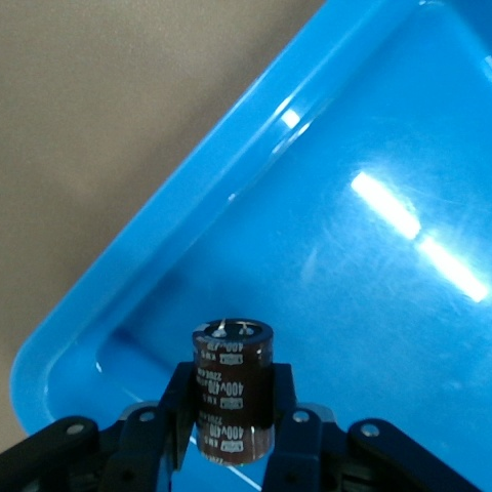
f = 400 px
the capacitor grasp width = 2.6cm
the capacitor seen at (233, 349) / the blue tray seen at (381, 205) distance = 8.7cm
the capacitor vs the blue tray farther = the blue tray
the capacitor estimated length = 5.0cm
